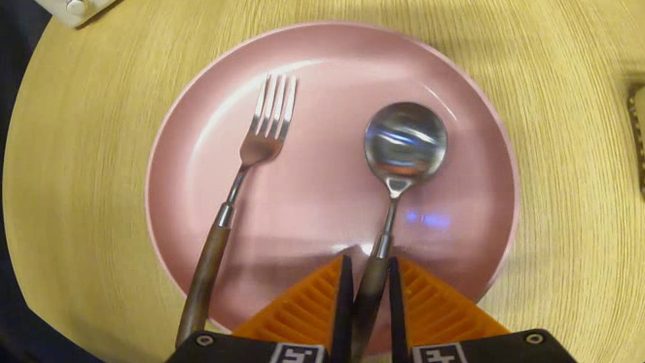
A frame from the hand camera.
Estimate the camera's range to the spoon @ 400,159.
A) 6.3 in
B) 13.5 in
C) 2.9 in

A

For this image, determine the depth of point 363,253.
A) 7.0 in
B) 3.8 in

A

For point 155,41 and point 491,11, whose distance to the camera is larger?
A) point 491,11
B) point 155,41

B

